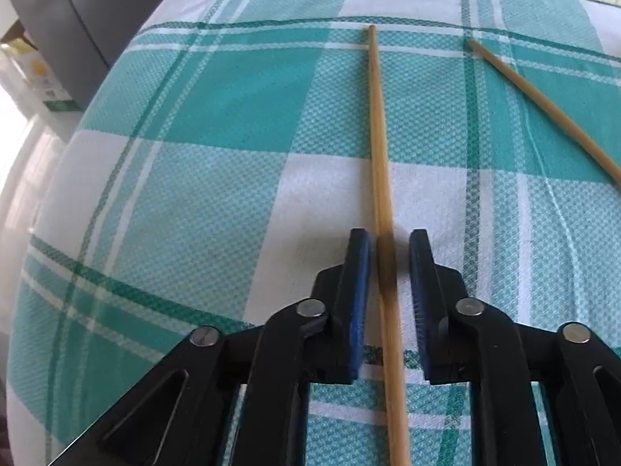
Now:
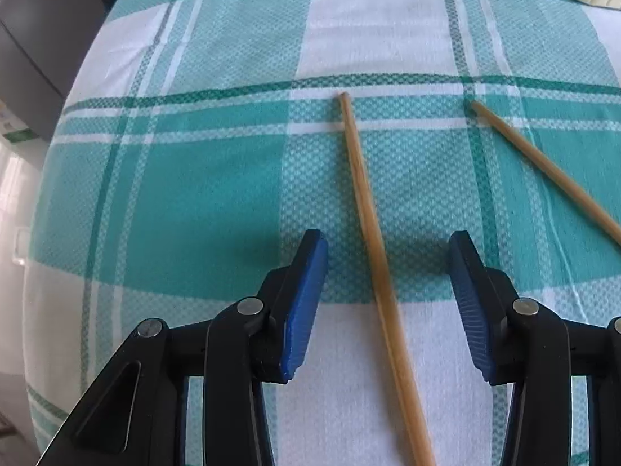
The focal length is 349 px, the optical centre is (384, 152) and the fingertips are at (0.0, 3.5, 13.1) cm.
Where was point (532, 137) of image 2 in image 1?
[517, 70]
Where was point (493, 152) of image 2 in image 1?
[482, 73]
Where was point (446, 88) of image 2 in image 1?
[450, 30]
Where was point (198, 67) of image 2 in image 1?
[261, 8]
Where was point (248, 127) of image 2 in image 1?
[295, 42]
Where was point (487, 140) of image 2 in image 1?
[478, 66]
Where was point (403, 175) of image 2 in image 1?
[408, 79]
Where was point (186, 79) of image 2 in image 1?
[251, 14]
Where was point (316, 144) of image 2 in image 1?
[345, 54]
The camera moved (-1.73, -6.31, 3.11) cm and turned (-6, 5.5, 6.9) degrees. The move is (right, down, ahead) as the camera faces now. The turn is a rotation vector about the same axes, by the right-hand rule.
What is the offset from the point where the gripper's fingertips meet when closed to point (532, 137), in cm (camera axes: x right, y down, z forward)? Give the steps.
Match in image 1: (517, 70)
Lens distortion: small
Corrected for the turn = (517, 70) rotated by (6, -5.5, -6.9) degrees = (471, 20)
Shift in y = 20 − 137 = -117 px
Pixels from centre = 20 − 152 = -132 px
Depth = (focal length × move down − pixels from centre × move ahead) / shift = (349 × (-6.31) − (-132) × 3.11) / (-117) = (-2202.19 − (-410.52)) / (-117) = -1791.67 / (-117) = 15.3 cm
Right of the camera ≈ 6.9 cm
Down from the camera ≈ -0.7 cm
Offset = (right, down, depth) − fingertips = (6.9, -0.7, 15.3) − (0.0, 3.5, 13.1) = (6.9, -4.2, 2.2) cm
Is that point where the fingertips would close? no
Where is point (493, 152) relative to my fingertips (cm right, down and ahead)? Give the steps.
Match in image 1: (482, 73)
Lens distortion: small
Corrected for the turn = (482, 73) rotated by (6, -5.5, -6.9) degrees = (437, 26)
Shift in y = 26 − 152 = -126 px
Pixels from centre = 26 − 152 = -126 px
Depth = (focal length × move down − pixels from centre × move ahead) / shift = (349 × (-6.31) − (-126) × 3.11) / (-126) = (-2202.19 − (-391.86)) / (-126) = -1810.33 / (-126) = 14.4 cm
Right of the camera = (x − centre x) × depth / focal length = (493 − 384) × 14.4 / 349 = 4.5 cm
Down from the camera = (y − centre y) × depth / focal length = (152 − 152) × 14.4 / 349 = 0.0 cm
Offset = (right, down, depth) − fingertips = (4.5, 0.0, 14.4) − (0.0, 3.5, 13.1) = (4.5, -3.5, 1.3) cm
Is that point where the fingertips would close? no
